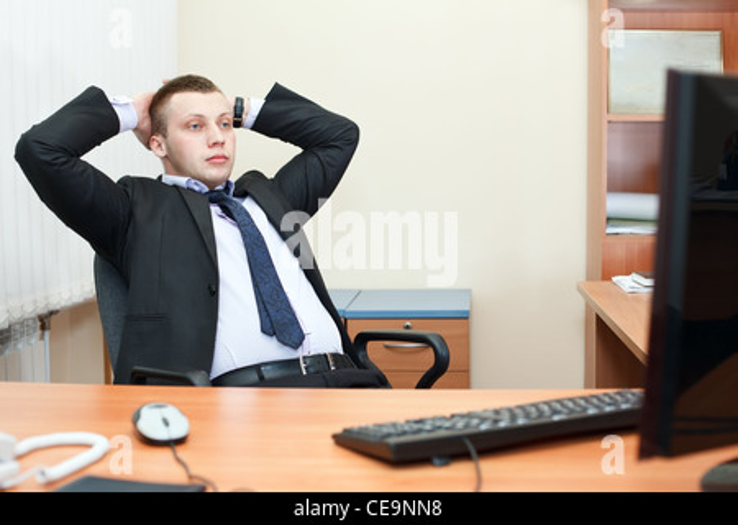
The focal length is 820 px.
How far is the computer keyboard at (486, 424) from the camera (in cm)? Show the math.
Endpoints: (344, 447), (642, 406)
True size: about 36.9 cm
Apparent size = sqrt((642 - 344)^2 + (447 - 406)^2) = 301 px
Depth = focal length * true size / apparent size = 820 * 36.9 / 301 = 100.5 cm
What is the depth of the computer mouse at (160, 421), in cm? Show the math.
Endpoints: (133, 423), (189, 423)
True size: about 7.2 cm
Apparent size = 189 - 133 = 56 px
Depth = focal length * true size / apparent size = 820 * 7.2 / 56 = 105.4 cm
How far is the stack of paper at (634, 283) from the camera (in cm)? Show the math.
Endpoints: (611, 281), (653, 281)
True size: about 13.5 cm
Apparent size = 653 - 611 = 42 px
Depth = focal length * true size / apparent size = 820 * 13.5 / 42 = 263.6 cm
